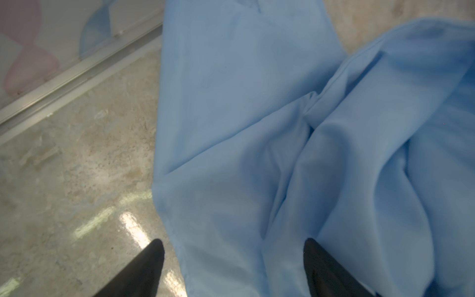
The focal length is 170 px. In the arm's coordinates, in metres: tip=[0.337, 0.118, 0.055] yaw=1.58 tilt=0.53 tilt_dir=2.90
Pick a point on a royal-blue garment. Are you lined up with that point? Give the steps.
Royal-blue garment: pixel (309, 110)
Where the gripper would land: (226, 222)
Gap right in the image: about 0.061 m
Gap up in the image: about 0.080 m
Image right, in the arm's axes = (cos(yaw), sin(yaw)) = (cos(1.58), sin(1.58)) = (-0.009, 1.000)
Image up, in the arm's axes = (-sin(yaw), cos(yaw)) = (-1.000, -0.009)
Move = gap right * image right + gap up * image up = 0.061 * (-0.009, 1.000) + 0.080 * (-1.000, -0.009) = (-0.081, 0.060) m
New position = tip + move = (0.337, 0.118) + (-0.081, 0.060) = (0.256, 0.178) m
Length of the move = sqrt((-0.081)^2 + 0.060^2) = 0.101 m
Lined up (within 0.02 m)? 0.101 >= 0.02, so no
